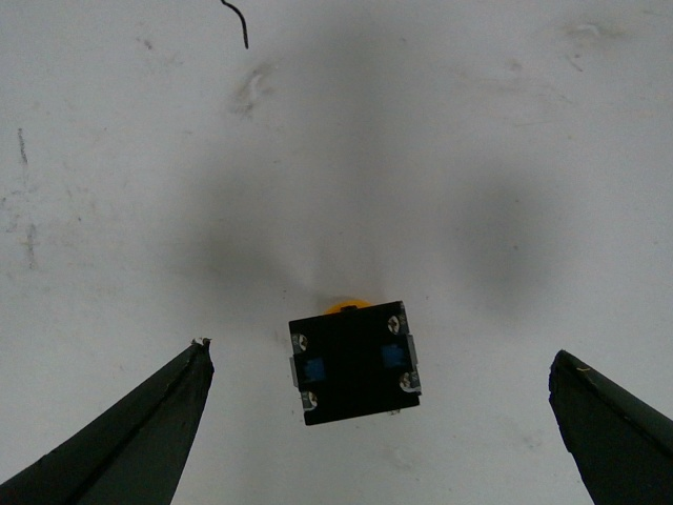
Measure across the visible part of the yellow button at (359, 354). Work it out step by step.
Actual size ≈ 3.5 cm
Endpoints: (292, 367), (413, 345)
Size in pixels = √((413 - 292)² + (367 - 345)²) = 123 px
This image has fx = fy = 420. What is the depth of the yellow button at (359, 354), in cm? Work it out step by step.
Distance = focal length × actual size / size in pixels = 420 × 3.5 / 123 = 12.0 cm
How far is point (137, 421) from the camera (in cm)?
7.2
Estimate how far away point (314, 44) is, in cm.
21.1
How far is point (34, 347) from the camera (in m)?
0.194
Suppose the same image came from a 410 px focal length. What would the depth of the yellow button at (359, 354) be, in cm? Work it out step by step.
Distance = focal length × actual size / size in pixels = 410 × 3.5 / 123 = 11.7 cm
